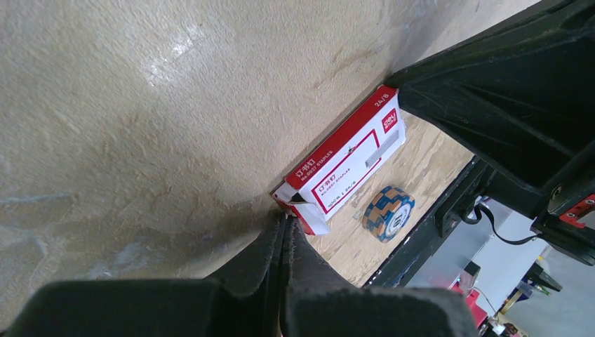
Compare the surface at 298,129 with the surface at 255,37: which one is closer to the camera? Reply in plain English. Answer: The surface at 255,37 sits closer.
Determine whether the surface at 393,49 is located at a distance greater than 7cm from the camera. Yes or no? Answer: Yes.
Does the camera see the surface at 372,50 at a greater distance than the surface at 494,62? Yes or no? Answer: Yes.
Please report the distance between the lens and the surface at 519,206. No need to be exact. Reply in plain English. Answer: 33cm or so.
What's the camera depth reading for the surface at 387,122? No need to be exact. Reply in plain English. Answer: Roughly 15cm from the viewpoint.
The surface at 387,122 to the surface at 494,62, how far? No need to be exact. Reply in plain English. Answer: Best guess: 5cm.
